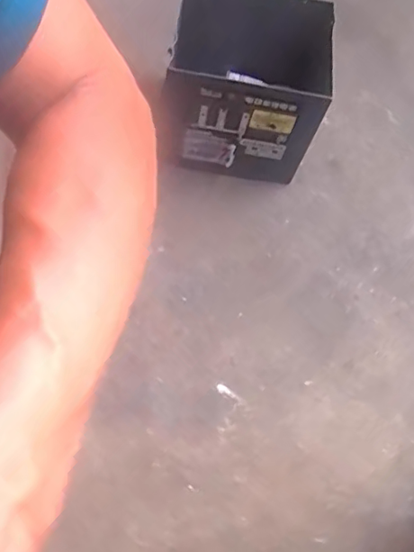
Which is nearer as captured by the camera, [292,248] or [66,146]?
[66,146]

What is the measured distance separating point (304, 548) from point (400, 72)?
0.760m

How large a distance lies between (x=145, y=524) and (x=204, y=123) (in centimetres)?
44.2

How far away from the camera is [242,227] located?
0.660 metres

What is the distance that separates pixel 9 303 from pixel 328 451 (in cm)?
44.4

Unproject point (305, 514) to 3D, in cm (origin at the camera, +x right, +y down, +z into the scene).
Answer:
(9.7, 23.6, 52.2)

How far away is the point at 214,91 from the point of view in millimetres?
588

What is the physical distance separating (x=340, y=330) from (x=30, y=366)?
19.06 inches

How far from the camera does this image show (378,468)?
549 mm

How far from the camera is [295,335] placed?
60.0 centimetres

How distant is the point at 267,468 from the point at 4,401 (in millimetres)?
410

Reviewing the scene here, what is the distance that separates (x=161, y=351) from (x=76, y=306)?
351 mm

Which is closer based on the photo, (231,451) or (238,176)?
(231,451)

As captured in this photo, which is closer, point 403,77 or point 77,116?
point 77,116

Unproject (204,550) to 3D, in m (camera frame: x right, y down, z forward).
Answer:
(-0.002, 0.263, 0.499)

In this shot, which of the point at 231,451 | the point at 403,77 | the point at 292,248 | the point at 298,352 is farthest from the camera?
the point at 403,77

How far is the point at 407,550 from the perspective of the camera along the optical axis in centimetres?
51.3

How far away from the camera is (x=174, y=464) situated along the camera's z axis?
1.712ft

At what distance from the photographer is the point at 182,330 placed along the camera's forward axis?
0.562 m

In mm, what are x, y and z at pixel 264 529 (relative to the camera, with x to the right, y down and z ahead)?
(56, 248, 513)

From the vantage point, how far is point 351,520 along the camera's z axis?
1.713 feet

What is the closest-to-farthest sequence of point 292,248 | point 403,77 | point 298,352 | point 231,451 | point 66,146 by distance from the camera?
point 66,146, point 231,451, point 298,352, point 292,248, point 403,77

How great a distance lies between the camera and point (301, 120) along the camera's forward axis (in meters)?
0.609
